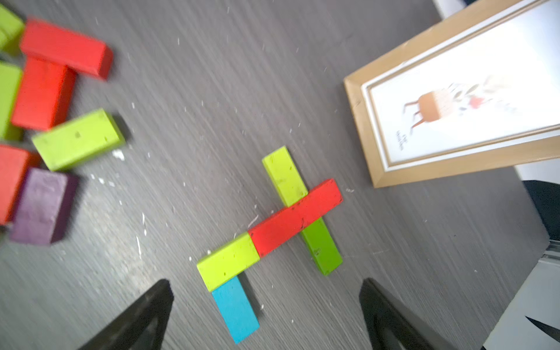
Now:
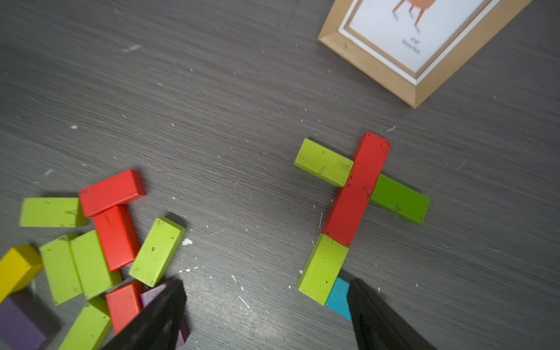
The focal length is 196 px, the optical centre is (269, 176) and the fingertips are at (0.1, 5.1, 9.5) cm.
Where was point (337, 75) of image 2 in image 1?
[339, 119]
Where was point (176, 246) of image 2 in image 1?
[104, 150]
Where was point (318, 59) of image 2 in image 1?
[333, 95]
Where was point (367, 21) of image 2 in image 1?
[384, 97]
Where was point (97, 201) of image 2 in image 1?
[44, 44]
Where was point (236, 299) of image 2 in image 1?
[132, 238]
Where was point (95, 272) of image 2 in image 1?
out of view
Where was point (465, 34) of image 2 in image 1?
[435, 160]
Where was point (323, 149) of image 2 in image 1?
[292, 166]
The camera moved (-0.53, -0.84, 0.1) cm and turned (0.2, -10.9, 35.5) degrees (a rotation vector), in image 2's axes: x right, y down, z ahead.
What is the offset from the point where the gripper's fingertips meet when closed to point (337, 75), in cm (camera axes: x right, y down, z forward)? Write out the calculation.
In image 1: (339, 119)
Lens distortion: small
With the camera's turn undone = (339, 119) rotated by (-0.2, 10.9, -35.5) degrees = (331, 72)
Parallax in x = 331 - 337 = -6 px, too small to triangulate
Depth ≈ 24.9 cm
Right of the camera ≈ 8.7 cm
Down from the camera ≈ -12.0 cm
From the fingertips = (right, down, depth) - fingertips = (8.7, -12.0, 24.9) - (0.1, 5.1, 9.5) = (8.6, -17.1, 15.4) cm
Between the fingers? no
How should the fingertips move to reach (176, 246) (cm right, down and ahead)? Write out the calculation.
In image 1: (104, 150)
Lens distortion: small, but non-square pixels can throw off triangulation
Depth ≈ 21.7 cm
Right of the camera ≈ -10.3 cm
Down from the camera ≈ 7.2 cm
From the fingertips = (right, down, depth) - fingertips = (-10.3, 7.2, 21.7) - (0.1, 5.1, 9.5) = (-10.4, 2.1, 12.2) cm
Between the fingers? no
